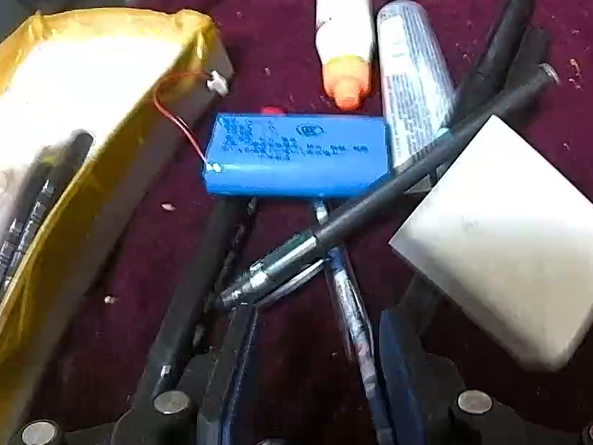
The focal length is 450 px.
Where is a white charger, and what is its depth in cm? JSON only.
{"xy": [513, 245], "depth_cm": 10.3}
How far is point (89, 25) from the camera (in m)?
0.244
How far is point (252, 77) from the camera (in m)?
0.223
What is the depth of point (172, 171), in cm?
20.2
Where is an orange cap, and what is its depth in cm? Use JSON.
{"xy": [349, 74], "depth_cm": 18.3}
